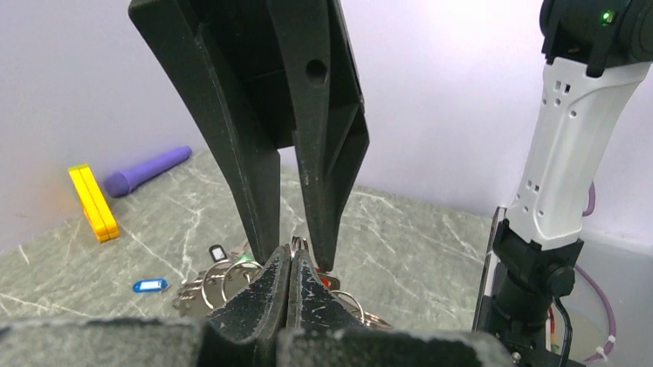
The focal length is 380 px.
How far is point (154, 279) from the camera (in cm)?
56.6
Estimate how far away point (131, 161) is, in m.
0.791
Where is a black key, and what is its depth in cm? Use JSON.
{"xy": [216, 253], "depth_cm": 61.5}
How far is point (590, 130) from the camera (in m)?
0.337
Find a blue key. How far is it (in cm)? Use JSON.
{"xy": [150, 285], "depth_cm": 55.2}
